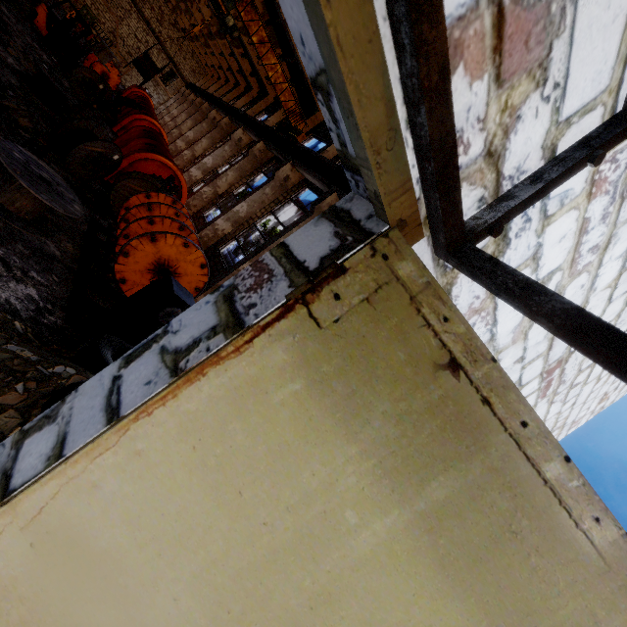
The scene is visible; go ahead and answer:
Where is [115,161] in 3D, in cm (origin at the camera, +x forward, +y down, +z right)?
(945, -459, -598)

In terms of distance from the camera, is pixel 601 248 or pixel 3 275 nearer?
pixel 601 248

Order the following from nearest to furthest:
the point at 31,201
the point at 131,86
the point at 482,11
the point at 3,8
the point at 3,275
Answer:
the point at 482,11 < the point at 3,275 < the point at 31,201 < the point at 3,8 < the point at 131,86

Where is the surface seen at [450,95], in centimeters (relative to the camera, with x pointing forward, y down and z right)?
(77, -54, 34)

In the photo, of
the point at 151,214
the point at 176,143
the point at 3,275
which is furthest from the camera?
the point at 176,143

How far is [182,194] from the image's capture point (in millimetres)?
12273

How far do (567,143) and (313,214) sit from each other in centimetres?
1061

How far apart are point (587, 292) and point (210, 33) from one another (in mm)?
40467

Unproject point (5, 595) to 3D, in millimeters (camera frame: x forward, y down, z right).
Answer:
(1000, 898, -982)

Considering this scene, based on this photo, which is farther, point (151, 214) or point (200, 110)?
point (200, 110)

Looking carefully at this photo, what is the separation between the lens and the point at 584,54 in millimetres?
957

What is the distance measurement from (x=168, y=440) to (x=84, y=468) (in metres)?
0.29

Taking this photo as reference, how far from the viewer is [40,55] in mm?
14305

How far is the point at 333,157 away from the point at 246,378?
52.2ft

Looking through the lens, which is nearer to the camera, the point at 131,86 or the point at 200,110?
the point at 200,110

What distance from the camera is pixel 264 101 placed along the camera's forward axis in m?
24.0

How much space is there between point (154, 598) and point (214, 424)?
22.1 inches

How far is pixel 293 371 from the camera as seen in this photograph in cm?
99

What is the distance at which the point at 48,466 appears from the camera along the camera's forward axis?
3.50 feet

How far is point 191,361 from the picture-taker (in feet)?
3.50

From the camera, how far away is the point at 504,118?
0.97 meters

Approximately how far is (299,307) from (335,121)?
592mm

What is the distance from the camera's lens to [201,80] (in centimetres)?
4272
